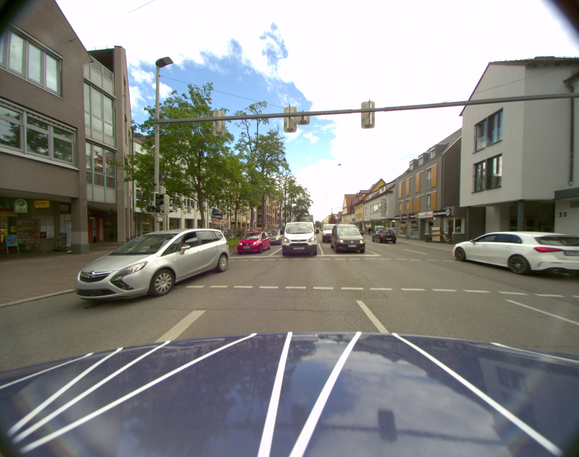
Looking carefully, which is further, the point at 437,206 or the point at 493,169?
the point at 437,206

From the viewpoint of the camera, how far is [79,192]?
11698 mm

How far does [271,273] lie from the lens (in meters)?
7.62

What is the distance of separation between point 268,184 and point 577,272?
2337 centimetres

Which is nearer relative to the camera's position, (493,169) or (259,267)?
(259,267)

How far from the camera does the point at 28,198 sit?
36.3ft

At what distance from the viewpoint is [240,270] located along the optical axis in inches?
335

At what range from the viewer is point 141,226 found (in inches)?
1051

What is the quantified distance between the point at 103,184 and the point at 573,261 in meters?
21.8

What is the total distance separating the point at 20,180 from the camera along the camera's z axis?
9.38 m

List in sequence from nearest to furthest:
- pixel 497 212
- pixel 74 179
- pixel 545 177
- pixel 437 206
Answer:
1. pixel 74 179
2. pixel 545 177
3. pixel 497 212
4. pixel 437 206

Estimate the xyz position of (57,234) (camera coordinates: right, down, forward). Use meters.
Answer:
(-15.20, 0.24, 13.26)

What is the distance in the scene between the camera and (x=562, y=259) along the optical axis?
5.48 m

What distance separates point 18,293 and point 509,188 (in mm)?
23920

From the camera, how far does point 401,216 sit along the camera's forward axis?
30050mm

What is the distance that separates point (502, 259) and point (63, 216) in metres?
23.9

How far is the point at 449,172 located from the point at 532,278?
18.0 meters

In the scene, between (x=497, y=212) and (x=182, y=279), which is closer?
(x=182, y=279)

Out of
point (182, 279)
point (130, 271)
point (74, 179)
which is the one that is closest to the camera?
point (130, 271)

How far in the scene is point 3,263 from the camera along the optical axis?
9426mm

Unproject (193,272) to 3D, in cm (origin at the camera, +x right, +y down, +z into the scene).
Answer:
(-286, 123, 599)

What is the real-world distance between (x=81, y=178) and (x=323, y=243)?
19209mm

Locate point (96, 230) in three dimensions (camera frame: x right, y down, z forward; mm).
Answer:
(-18883, -68, 19794)
